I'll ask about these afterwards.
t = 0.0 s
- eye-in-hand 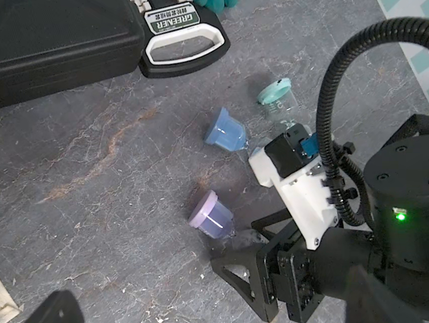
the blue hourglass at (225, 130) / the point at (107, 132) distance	14.3 centimetres
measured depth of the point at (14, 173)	33.7 centimetres
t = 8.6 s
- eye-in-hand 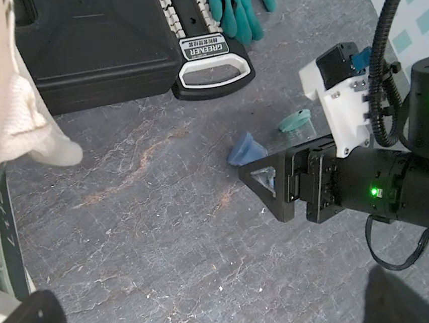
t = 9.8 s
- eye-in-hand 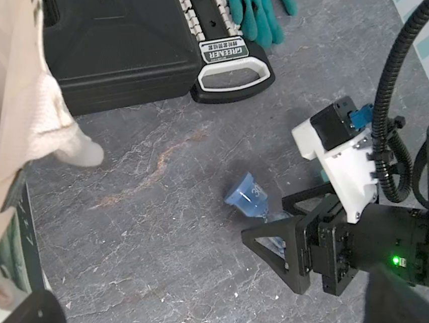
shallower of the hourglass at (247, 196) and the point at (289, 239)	The point at (289, 239)
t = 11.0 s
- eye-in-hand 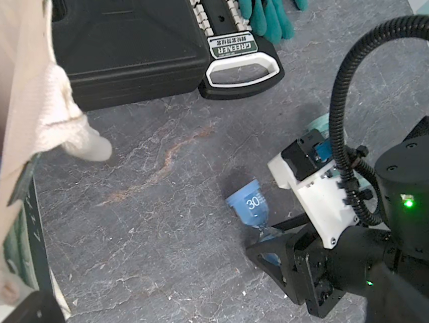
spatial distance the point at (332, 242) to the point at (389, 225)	6.0 centimetres
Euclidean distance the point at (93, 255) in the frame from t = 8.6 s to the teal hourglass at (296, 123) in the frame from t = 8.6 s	33.5 centimetres
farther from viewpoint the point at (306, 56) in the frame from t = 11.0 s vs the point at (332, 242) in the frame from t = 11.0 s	The point at (306, 56) in the frame from t = 11.0 s
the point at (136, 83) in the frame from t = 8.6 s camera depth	40.3 centimetres
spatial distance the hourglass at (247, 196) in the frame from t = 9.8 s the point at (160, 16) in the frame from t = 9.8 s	23.0 centimetres
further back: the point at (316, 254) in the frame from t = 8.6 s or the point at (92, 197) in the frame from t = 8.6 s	The point at (316, 254) in the frame from t = 8.6 s
